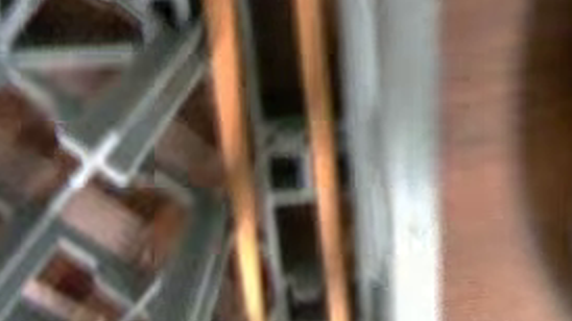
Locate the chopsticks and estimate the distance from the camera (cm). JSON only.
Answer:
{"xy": [224, 59], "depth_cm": 18.9}

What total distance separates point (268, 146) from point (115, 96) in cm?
7.1

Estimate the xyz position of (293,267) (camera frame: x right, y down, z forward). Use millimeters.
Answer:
(3, 36, 229)

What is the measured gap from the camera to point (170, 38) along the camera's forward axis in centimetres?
17.6

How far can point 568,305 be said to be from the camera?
243 millimetres

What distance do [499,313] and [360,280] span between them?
0.06m

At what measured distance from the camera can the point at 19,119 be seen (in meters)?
0.22

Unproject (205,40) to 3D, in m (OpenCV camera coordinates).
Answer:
(-0.020, -0.032, 0.190)

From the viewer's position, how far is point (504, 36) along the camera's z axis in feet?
0.67

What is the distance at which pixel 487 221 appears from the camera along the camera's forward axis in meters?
0.23

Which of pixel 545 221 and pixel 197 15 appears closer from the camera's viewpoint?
pixel 197 15

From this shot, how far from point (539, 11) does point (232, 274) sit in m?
0.13

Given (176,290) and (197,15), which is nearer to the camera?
(176,290)

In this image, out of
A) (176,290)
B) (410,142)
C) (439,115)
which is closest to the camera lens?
(410,142)

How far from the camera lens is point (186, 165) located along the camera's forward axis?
22.0 centimetres

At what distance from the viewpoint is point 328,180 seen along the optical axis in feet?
0.68

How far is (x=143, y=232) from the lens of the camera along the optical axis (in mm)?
234

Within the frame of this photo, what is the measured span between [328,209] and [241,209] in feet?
0.09
